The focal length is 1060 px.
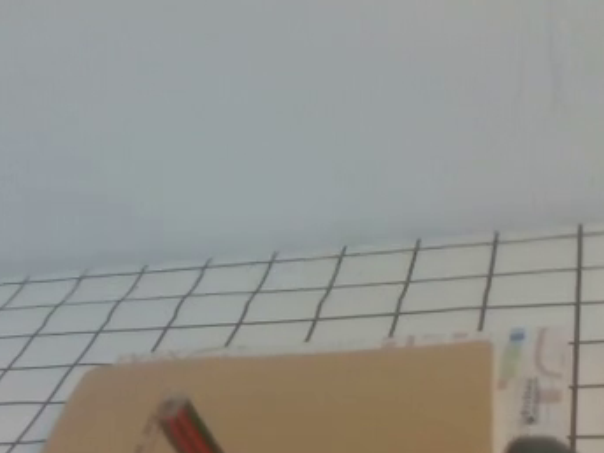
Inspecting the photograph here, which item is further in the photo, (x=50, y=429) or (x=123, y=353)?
(x=123, y=353)

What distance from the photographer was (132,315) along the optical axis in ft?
2.241

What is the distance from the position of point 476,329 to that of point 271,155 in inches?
7.55

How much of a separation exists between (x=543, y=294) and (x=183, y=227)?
0.257 meters

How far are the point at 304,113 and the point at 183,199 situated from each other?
0.356 feet

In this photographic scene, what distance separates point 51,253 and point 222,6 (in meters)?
0.235

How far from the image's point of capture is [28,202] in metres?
0.757

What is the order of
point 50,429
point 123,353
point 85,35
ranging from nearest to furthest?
point 50,429
point 123,353
point 85,35

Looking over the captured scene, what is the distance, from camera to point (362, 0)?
0.637 meters

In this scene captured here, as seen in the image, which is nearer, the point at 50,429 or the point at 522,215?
the point at 50,429

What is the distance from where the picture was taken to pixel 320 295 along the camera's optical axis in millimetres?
652

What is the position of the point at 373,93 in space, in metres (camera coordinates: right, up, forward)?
(0.042, 0.080, 0.660)

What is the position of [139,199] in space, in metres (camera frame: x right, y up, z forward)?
(-0.113, 0.019, 0.733)

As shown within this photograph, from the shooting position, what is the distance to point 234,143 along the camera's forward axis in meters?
0.696

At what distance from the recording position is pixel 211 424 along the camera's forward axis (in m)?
0.490

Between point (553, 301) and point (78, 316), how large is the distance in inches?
11.98

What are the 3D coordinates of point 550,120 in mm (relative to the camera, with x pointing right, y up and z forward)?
(143, 61, 644)

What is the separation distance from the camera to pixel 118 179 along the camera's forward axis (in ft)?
2.393

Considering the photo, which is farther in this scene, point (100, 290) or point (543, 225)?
point (100, 290)

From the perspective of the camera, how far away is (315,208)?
704 mm

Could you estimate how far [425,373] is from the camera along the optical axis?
496 millimetres

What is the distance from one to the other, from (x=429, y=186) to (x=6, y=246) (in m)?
0.318

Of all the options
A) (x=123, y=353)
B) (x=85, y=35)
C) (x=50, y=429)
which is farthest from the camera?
(x=85, y=35)
